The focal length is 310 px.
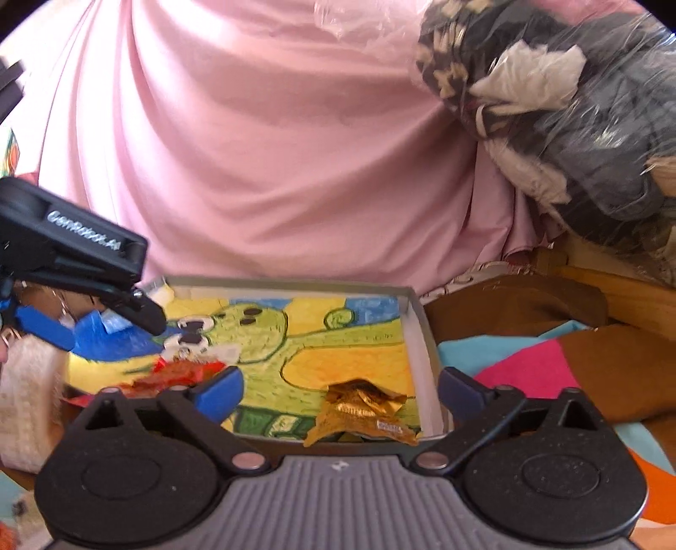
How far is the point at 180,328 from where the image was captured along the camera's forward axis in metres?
0.332

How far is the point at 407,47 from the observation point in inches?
11.26

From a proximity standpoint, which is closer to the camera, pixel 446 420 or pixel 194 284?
pixel 446 420

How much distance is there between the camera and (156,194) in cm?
37.7

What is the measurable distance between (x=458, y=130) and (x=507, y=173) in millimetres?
142

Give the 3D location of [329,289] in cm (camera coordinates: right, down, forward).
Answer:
(-1.4, -0.6, 38.7)

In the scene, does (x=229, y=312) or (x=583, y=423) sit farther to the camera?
(x=229, y=312)

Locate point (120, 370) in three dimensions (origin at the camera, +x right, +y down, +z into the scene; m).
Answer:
(-0.219, 0.075, 0.248)

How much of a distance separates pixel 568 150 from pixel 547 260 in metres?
0.232

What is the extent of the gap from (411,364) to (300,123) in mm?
364

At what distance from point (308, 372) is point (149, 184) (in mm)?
357

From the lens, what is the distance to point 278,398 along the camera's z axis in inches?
9.12

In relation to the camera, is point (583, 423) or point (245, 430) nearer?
point (583, 423)

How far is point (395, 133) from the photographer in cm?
40.2

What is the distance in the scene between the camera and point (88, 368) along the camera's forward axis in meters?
0.233

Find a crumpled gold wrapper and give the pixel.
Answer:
(363, 411)

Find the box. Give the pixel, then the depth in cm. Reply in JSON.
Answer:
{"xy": [427, 334], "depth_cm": 26.7}

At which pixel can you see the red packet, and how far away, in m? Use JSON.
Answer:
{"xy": [182, 372], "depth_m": 0.222}

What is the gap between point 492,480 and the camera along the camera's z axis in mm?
46

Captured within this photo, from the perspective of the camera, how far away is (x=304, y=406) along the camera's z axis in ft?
0.732
